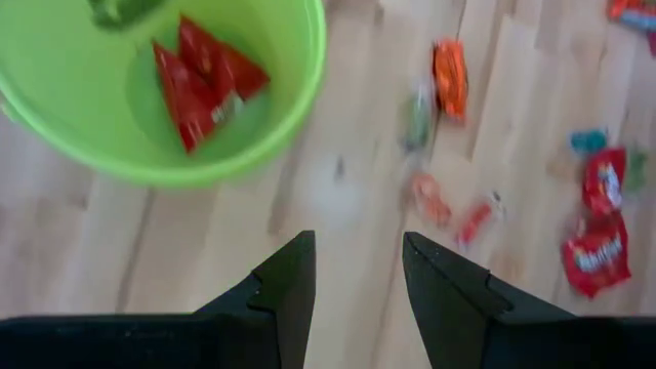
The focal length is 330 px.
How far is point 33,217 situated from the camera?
0.233 meters

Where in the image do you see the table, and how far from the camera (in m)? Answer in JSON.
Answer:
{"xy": [354, 271], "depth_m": 0.292}

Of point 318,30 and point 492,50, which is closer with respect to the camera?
point 318,30

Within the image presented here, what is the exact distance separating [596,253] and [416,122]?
241mm

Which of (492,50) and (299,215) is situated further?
(492,50)

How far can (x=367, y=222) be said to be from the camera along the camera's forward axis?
0.295 meters

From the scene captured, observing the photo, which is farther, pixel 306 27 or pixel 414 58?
pixel 414 58

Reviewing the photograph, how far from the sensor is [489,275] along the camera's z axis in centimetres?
7.5

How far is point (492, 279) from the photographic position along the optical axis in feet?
0.238

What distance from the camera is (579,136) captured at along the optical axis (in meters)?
0.352

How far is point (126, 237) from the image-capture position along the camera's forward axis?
248 mm

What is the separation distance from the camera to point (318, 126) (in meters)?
0.285

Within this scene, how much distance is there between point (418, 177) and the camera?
0.306 m

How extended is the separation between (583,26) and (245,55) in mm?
365

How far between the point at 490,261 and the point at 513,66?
0.200 metres

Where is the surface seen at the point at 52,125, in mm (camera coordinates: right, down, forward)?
(-120, -27, 142)

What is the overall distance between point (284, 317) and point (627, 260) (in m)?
0.459

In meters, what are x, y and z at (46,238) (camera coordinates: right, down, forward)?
(-0.203, 0.036, 0.235)
